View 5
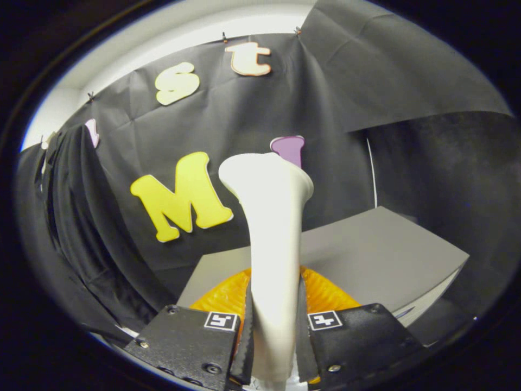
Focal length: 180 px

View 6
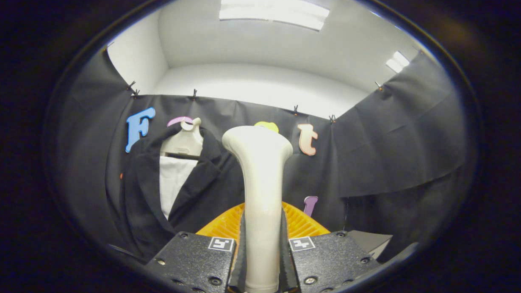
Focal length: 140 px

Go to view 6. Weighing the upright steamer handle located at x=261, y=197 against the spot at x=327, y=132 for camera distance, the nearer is the upright steamer handle located at x=261, y=197.
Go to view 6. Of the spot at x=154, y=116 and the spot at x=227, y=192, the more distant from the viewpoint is the spot at x=154, y=116.
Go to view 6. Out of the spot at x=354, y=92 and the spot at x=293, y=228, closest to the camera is the spot at x=293, y=228.
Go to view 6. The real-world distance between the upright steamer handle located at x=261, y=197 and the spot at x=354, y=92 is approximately 87.9 inches.
